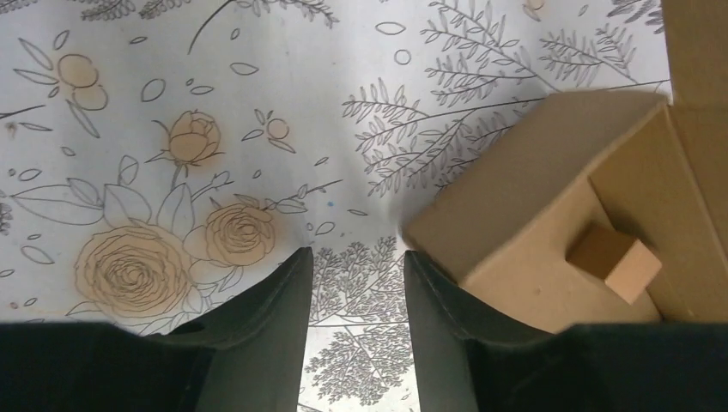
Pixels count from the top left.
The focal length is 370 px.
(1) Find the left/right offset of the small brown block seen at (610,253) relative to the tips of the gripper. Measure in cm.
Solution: 11.0 centimetres right
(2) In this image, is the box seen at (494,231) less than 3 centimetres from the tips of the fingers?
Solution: no
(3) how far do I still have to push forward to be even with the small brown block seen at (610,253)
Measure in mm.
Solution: ~8 millimetres
